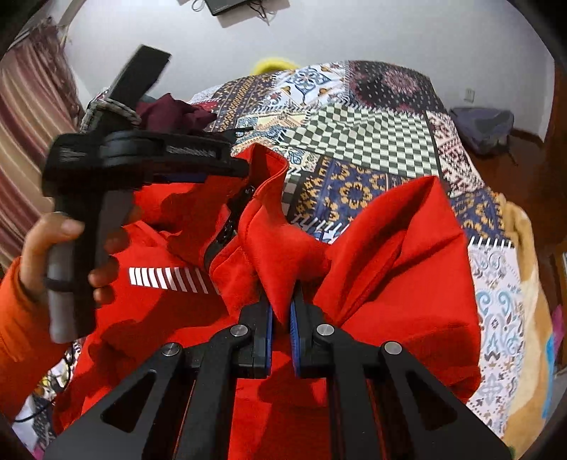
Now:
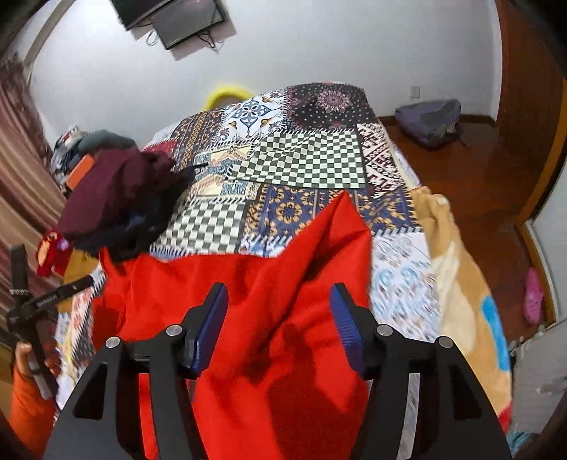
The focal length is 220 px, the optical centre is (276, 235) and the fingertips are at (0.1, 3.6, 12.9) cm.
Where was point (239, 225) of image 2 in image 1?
[290, 201]
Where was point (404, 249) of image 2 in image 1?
[500, 267]
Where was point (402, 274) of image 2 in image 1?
[499, 299]
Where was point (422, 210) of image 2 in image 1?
[507, 221]
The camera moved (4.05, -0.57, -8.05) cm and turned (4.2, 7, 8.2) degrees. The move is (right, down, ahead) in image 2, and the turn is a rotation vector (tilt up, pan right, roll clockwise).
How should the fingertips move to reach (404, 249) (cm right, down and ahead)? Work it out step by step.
Match in image 1: (500, 267)
Lens distortion: too large to triangulate
Depth by eye ≈ 21.6 cm
Right of the camera ≈ 14.3 cm
Down from the camera ≈ 1.6 cm
From the fingertips = (right, down, depth) - fingertips = (14.3, 1.6, 21.6) - (0.1, 3.6, 12.9) = (14.2, -2.0, 8.7) cm
If I closed now, would that point be between the fingertips? no
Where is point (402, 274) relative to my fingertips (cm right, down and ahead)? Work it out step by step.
Match in image 1: (499, 299)
Lens distortion: too large to triangulate
Depth by eye ≈ 19.7 cm
Right of the camera ≈ 12.9 cm
Down from the camera ≈ 4.0 cm
From the fingertips = (right, down, depth) - fingertips = (12.9, 4.0, 19.7) - (0.1, 3.6, 12.9) = (12.8, 0.4, 6.8) cm
If I closed now, would that point be between the fingertips? no
